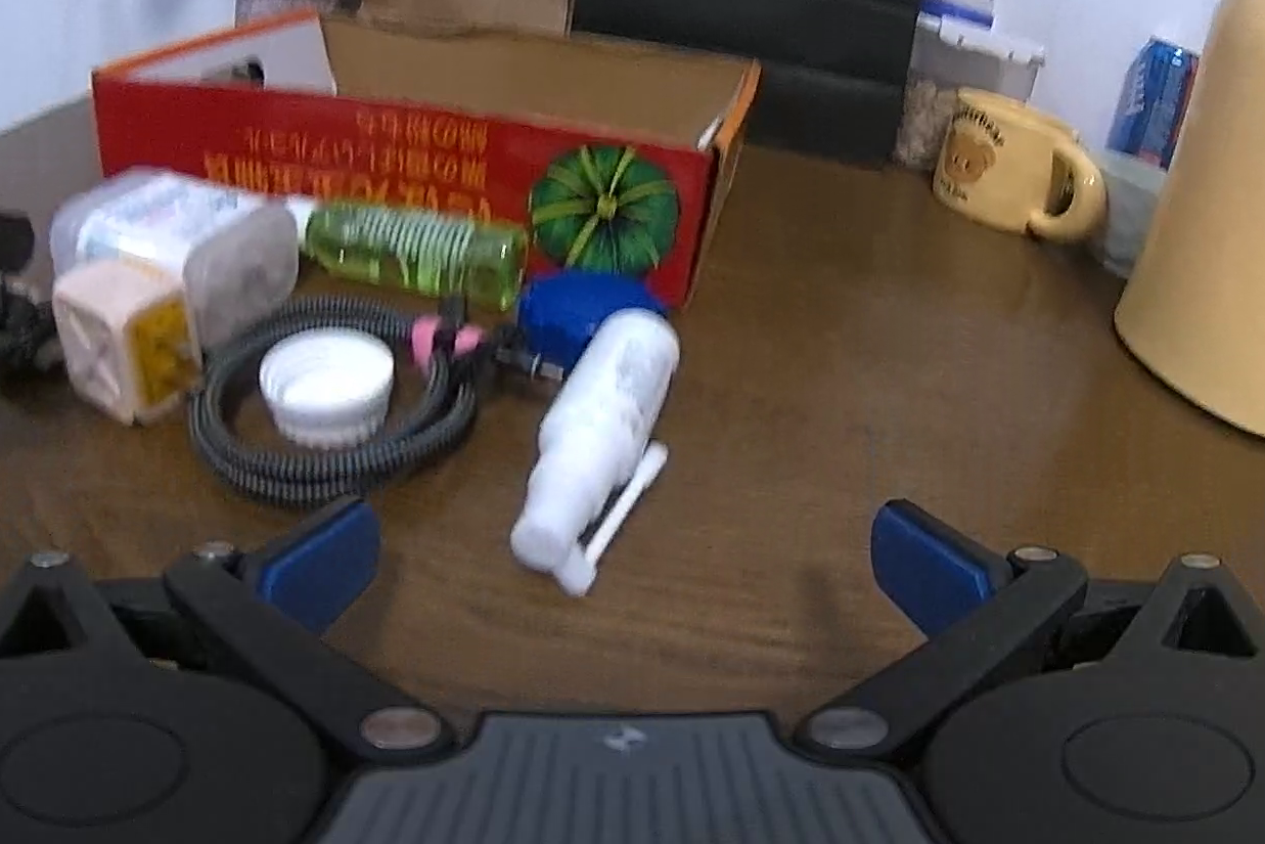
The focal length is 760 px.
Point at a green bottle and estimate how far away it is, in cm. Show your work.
Location: (422, 248)
Opposite edges: (405, 291), (422, 209)
Apparent size = √((422 - 405)² + (291 - 209)²) = 84 px
Physical size ≈ 3.3 cm
Depth = focal length × physical size / apparent size = 760 × 3.3 / 84 = 29.9 cm
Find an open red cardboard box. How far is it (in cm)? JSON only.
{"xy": [422, 161], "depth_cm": 29.6}
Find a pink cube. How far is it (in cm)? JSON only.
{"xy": [126, 340], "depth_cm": 18.7}
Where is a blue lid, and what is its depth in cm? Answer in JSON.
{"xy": [576, 309], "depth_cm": 26.8}
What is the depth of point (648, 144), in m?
0.274
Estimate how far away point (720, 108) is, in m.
0.482
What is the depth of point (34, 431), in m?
0.189
